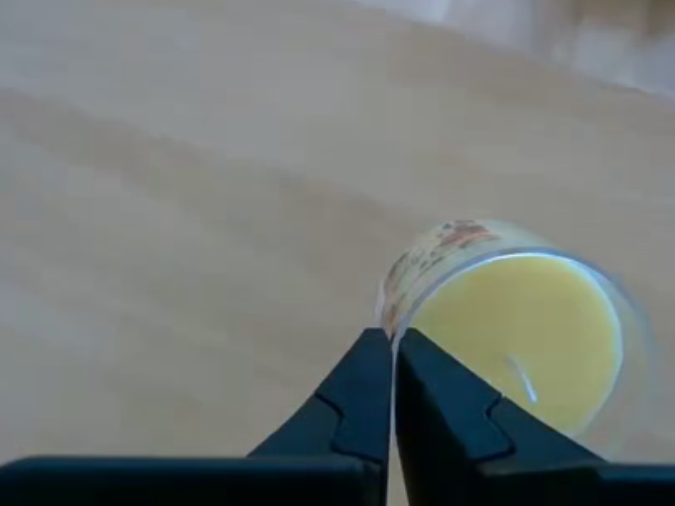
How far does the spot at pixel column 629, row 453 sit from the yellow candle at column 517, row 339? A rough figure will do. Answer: 10 centimeters
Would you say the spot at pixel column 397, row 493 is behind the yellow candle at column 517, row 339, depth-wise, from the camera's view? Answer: Yes
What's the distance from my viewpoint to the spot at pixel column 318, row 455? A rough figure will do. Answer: 6 centimeters
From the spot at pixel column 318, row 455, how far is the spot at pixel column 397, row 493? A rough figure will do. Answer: 13 centimeters
